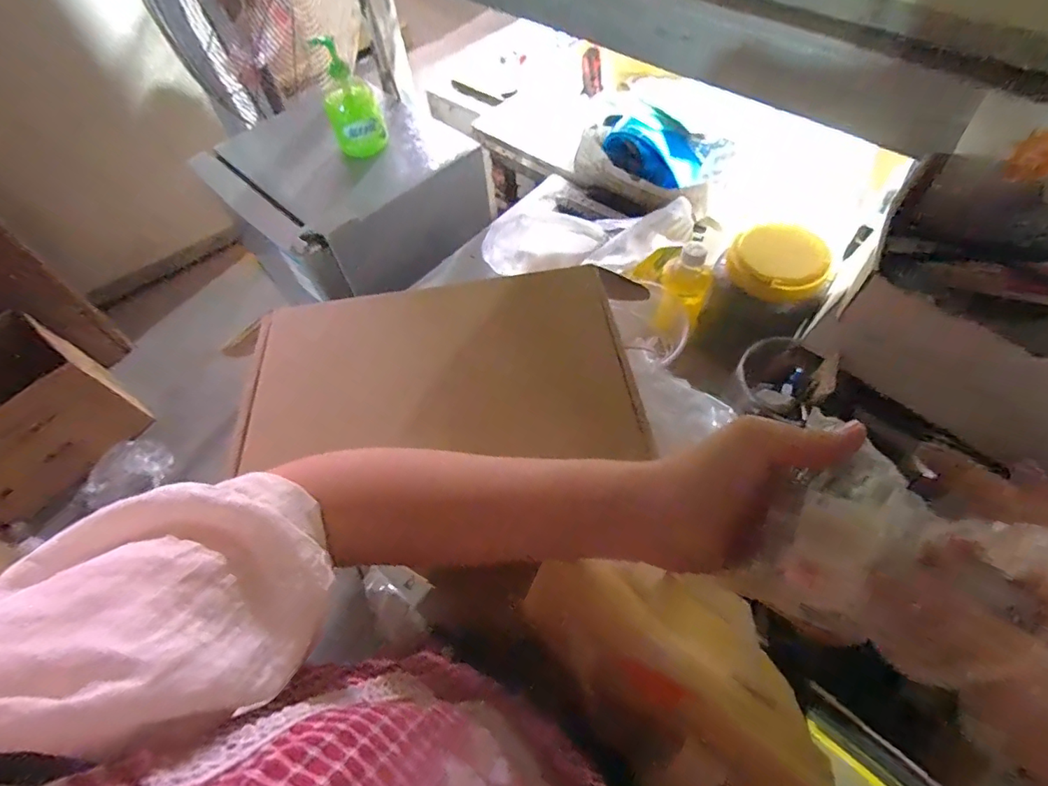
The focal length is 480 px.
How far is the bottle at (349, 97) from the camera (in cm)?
75.9
